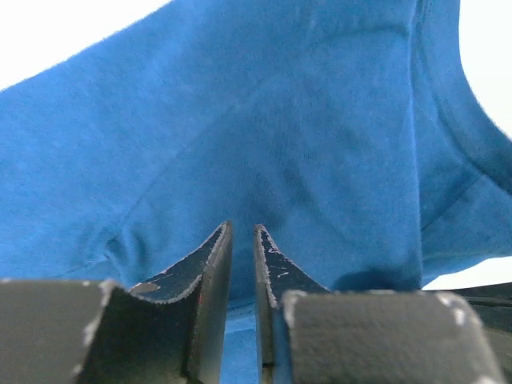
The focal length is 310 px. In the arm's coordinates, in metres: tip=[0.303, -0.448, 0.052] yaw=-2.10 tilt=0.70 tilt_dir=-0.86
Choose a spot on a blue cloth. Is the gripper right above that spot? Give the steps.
Blue cloth: pixel (326, 122)
Going straight down, the gripper lands at: (234, 218)
Error right in the picture ≈ 0.051 m
Error up in the picture ≈ 0.051 m
Picture right, in the arm's axes = (cos(yaw), sin(yaw)) = (cos(-2.10), sin(-2.10)) = (-0.505, -0.863)
Picture up, in the arm's axes = (-sin(yaw), cos(yaw)) = (0.863, -0.505)
Move = error right · picture right + error up · picture up = 0.051 · (-0.505, -0.863) + 0.051 · (0.863, -0.505) = (0.018, -0.070) m
Goal = tip + move = (0.303, -0.448) + (0.018, -0.070) = (0.321, -0.518) m
Length of the move = √(0.018² + (-0.070)²) = 0.072 m
Lined up (within 0.02 m)? 0.072 ≥ 0.02, so no
